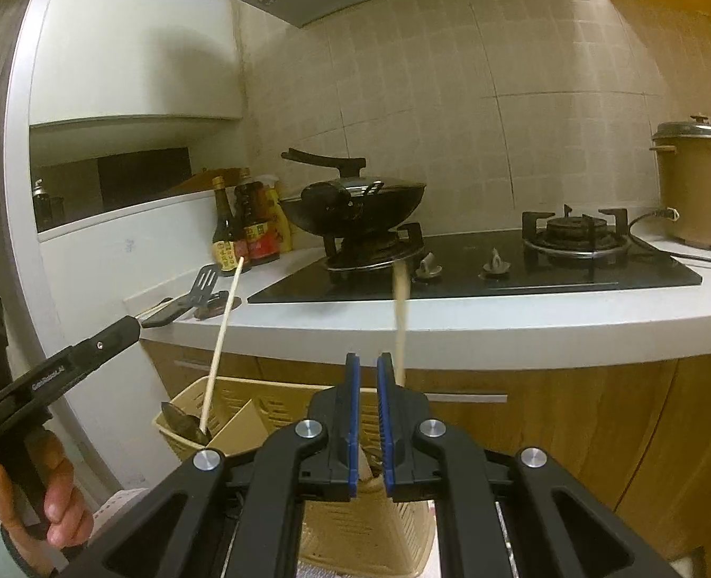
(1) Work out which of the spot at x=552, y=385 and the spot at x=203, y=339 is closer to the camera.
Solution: The spot at x=552, y=385.
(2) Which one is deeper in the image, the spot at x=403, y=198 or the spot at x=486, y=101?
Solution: The spot at x=486, y=101.
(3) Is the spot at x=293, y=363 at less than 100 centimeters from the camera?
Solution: Yes.
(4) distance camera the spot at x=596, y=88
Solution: 55.0 centimeters.
